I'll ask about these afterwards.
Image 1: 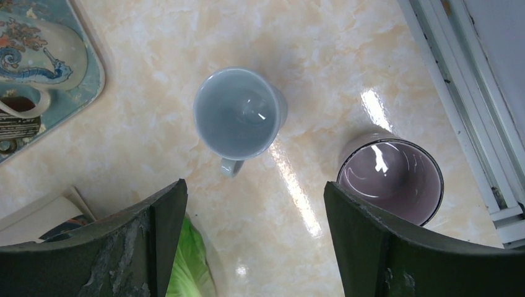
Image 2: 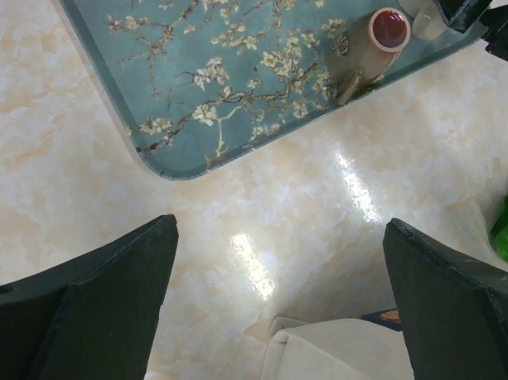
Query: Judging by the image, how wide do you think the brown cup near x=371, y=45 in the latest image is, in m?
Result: 0.056 metres
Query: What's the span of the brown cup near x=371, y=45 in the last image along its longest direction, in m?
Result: 0.098 metres
